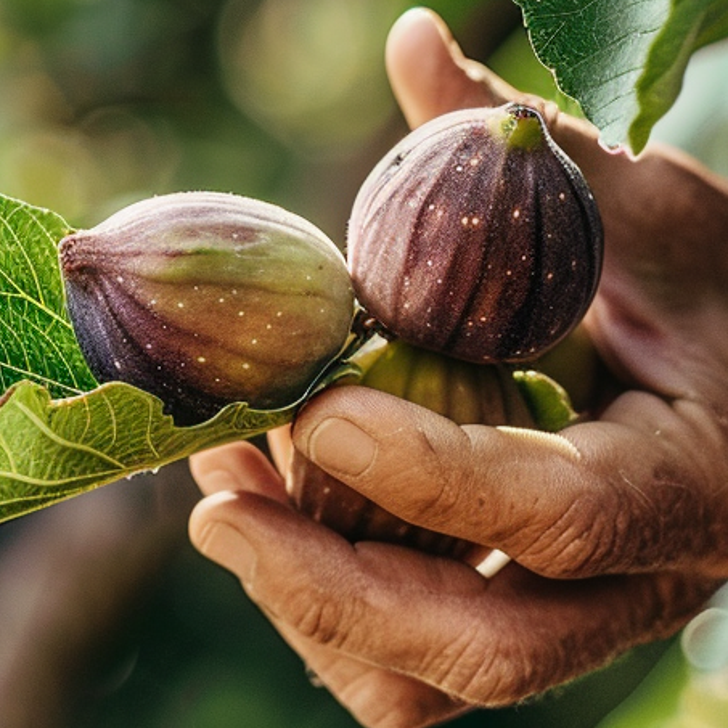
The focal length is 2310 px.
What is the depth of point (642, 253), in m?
0.524
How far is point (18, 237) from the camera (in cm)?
45.1
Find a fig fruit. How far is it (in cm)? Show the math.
Position in the image: (208, 301)
Endpoints: (66, 285), (352, 317)
Span in the image = √((352 - 66)² + (317 - 285)²) = 288 px
True span ≈ 5.4 cm
Distance = focal length × true span / span in the image = 2310 × 5.4 / 288 = 43.3 cm
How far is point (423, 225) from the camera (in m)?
0.440
